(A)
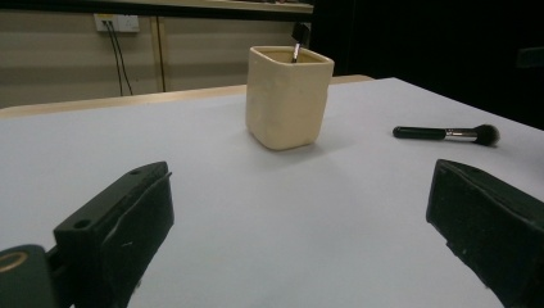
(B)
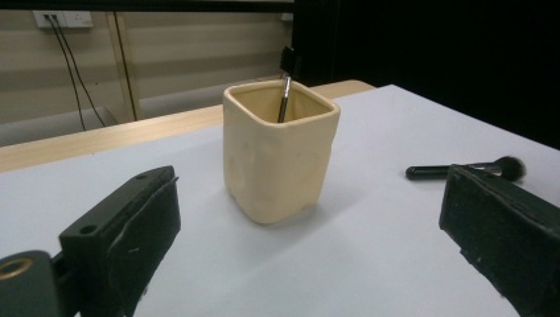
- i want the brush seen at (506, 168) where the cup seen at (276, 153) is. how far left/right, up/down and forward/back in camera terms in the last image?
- 0.293 metres left; 0.016 metres up; 0.148 metres back.
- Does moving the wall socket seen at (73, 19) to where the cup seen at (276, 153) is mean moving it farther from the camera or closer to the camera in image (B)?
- Closer.
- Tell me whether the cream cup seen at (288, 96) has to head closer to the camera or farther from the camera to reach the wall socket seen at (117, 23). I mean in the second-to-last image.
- Farther.
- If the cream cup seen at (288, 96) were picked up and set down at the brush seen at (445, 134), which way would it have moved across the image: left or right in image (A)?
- Right.
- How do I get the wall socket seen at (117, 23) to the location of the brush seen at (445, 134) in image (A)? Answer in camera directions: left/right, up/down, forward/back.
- 0.945 metres right; 0.546 metres down; 0.805 metres back.
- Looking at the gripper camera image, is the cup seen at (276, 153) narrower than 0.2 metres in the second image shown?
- Yes.
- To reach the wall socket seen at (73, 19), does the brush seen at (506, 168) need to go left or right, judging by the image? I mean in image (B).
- Left.
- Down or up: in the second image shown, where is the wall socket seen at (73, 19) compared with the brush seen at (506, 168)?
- Up.
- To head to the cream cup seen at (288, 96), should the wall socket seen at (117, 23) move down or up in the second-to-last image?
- Down.
